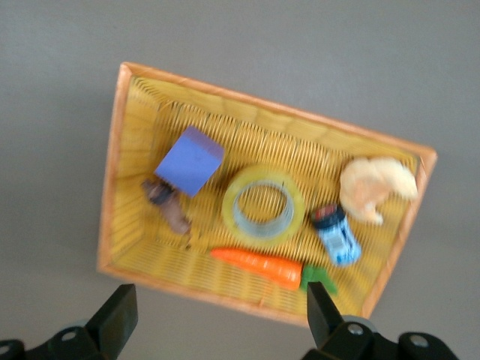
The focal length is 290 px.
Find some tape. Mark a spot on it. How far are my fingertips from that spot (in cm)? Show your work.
Where the fingertips would meet: at (222, 286), depth ~ 16.4 cm
Tape: at (271, 232), depth ~ 40.9 cm
Ahead = object depth - fingertip depth = 40.9 - 16.4 = 24.5 cm
Right of the fingertips ~ 5.2 cm
Down from the fingertips ~ 1.3 cm
Total distance = sqrt(ahead**2 + right**2 + down**2) = sqrt(24.5**2 + 5.2**2 + 1.3**2) = 25.1 cm
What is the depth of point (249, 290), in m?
0.432
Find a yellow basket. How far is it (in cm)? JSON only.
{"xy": [307, 145], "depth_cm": 40.7}
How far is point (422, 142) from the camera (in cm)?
40.7
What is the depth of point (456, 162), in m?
0.413
